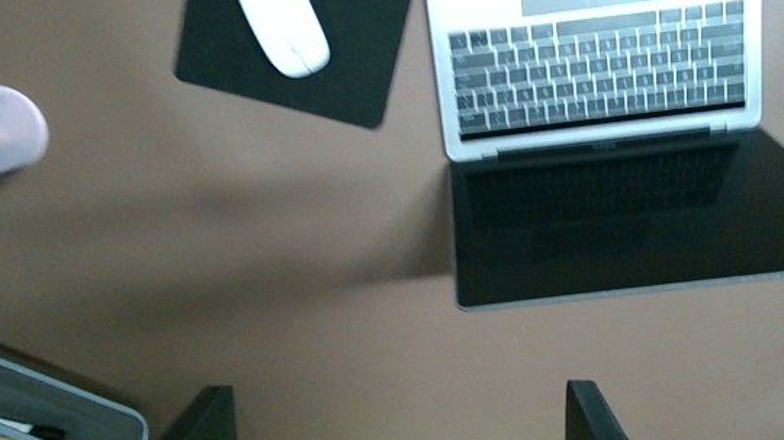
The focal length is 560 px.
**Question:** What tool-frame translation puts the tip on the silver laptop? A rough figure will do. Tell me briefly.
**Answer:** That's 152 mm to the right, 177 mm up and 367 mm forward.

